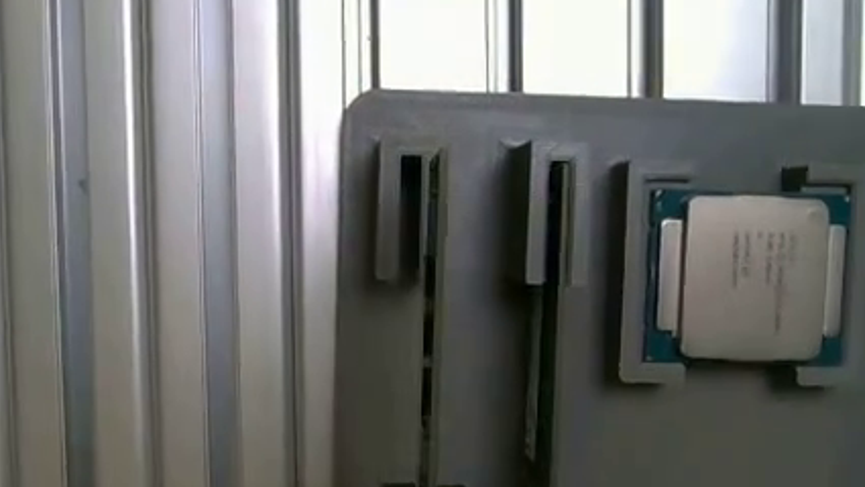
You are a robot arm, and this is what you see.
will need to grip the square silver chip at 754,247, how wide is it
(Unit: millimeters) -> 36mm
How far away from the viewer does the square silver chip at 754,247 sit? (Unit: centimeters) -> 20cm
